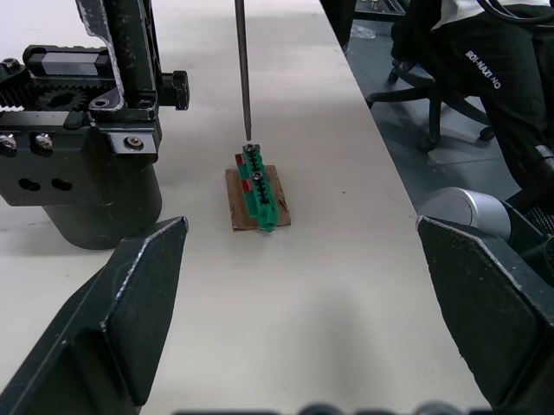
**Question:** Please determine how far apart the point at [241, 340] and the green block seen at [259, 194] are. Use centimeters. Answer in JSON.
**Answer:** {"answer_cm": 6.3}

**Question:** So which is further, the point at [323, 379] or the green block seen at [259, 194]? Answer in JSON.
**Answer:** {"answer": "green block seen at [259, 194]"}

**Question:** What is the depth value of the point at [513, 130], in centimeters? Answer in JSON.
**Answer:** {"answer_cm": 86.2}

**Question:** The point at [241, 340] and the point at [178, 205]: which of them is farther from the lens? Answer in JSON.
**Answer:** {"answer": "point at [178, 205]"}

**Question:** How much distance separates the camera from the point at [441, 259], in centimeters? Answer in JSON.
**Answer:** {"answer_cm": 8.6}

